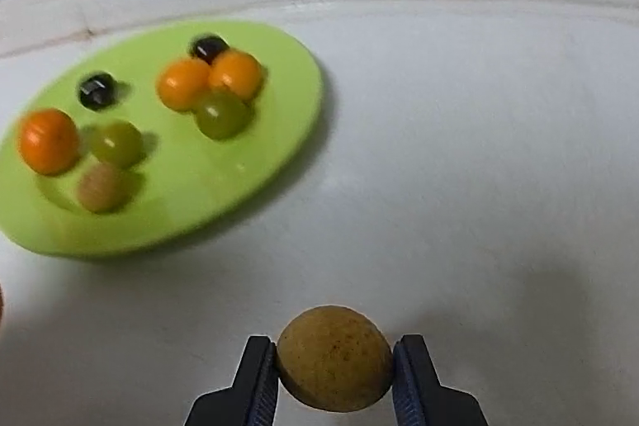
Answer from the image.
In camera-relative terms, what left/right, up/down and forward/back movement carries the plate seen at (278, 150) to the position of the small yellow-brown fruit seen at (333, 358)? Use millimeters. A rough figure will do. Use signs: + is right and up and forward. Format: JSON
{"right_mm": 27, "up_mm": -62, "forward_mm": -144}
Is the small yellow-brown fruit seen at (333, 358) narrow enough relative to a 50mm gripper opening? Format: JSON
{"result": true}
